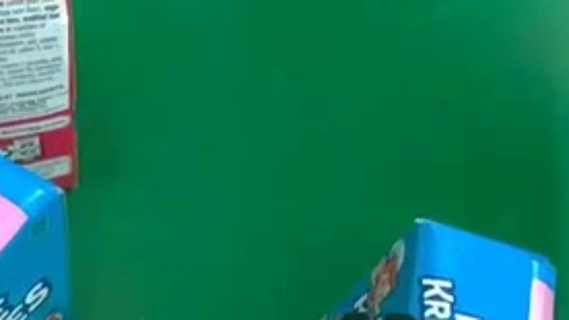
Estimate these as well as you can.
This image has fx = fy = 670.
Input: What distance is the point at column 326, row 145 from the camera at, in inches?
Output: 12.7
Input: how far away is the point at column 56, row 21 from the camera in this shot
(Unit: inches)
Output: 7.5
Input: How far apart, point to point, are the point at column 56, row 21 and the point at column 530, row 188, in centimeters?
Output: 24.7
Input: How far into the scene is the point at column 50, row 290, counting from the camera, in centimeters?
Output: 18.3
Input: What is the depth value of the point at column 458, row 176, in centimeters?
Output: 33.4
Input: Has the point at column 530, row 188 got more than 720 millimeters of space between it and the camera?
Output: No
